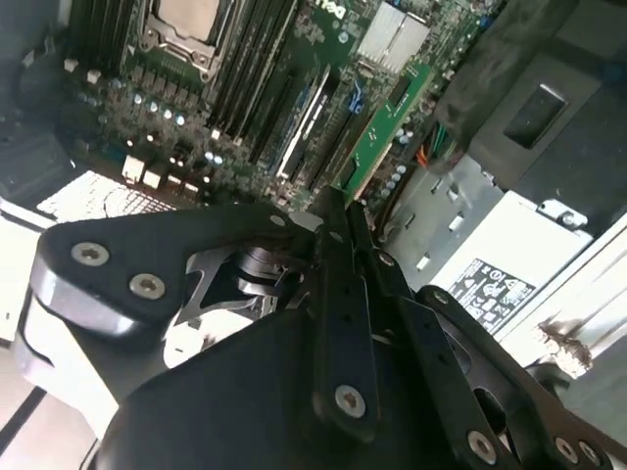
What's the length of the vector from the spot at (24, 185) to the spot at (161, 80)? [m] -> 0.14 m.
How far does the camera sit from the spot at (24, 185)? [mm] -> 291 mm.
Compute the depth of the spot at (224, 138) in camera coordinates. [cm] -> 35 cm.
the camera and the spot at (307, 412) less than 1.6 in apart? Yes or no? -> No.
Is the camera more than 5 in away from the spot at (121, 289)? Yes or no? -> No.
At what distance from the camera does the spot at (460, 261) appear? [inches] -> 10 in.
